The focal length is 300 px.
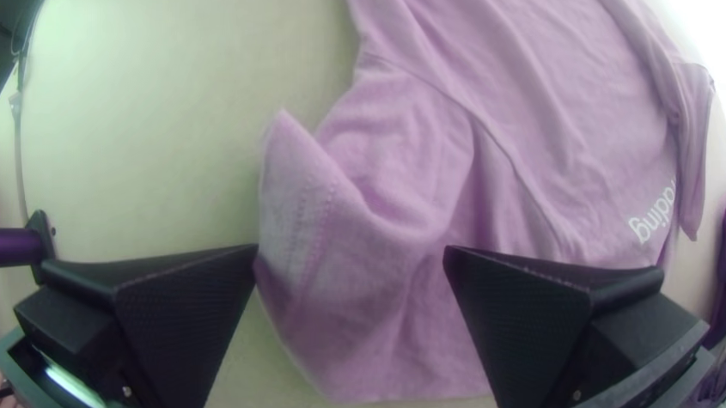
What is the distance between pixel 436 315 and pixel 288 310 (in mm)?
66

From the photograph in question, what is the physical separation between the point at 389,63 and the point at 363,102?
0.03 meters

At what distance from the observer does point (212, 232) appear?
12.3cm

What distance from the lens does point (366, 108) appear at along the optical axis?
10.8 centimetres

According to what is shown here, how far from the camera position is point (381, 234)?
84 millimetres

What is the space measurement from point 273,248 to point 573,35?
20.6 centimetres

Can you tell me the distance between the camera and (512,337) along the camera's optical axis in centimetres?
6.6

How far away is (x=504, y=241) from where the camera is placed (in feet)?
0.40

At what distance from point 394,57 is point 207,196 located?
10.8cm

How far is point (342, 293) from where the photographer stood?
0.292 ft

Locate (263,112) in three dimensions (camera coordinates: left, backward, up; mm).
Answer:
(46, -125, 41)

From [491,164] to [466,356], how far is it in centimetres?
9.2

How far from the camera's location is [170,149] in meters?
0.12

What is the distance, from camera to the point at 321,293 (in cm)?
9.0

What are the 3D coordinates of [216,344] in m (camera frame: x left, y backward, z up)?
(0.043, -0.074, -0.043)

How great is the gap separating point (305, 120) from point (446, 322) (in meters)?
0.11

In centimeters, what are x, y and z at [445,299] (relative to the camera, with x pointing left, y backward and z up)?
(-3.7, -12.4, -4.3)

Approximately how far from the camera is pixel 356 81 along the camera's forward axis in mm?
123
